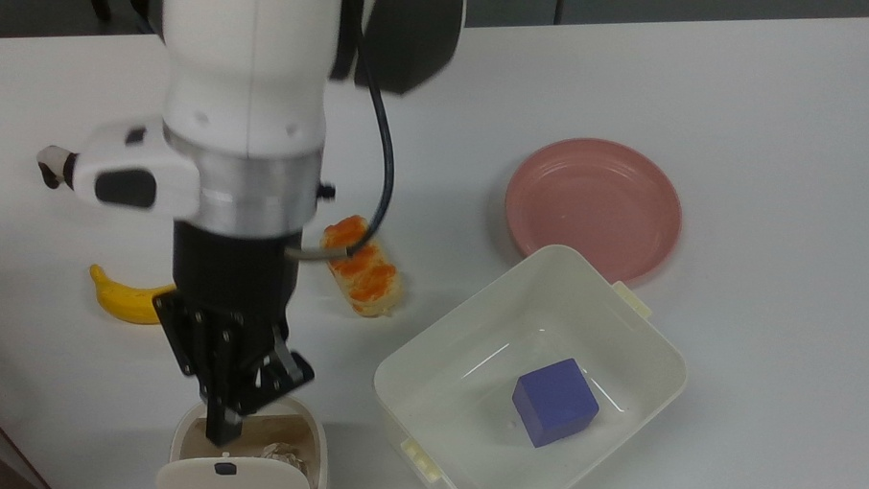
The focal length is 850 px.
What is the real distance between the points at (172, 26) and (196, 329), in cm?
18.9
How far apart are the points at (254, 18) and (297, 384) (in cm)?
21.7
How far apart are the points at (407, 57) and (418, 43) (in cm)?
1.1
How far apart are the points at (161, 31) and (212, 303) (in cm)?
15.2
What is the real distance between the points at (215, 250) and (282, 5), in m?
0.14
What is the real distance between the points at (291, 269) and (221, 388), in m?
0.10
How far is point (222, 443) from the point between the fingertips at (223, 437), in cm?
0.9
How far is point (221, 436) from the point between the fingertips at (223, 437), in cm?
1.5
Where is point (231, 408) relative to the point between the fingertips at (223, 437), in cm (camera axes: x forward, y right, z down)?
-3.2, 1.3, -2.3
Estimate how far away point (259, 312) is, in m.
0.50
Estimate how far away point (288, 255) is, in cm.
49.7
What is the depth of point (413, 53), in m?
0.50
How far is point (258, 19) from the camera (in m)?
0.40
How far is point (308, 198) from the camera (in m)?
0.48
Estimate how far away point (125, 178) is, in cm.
44.8
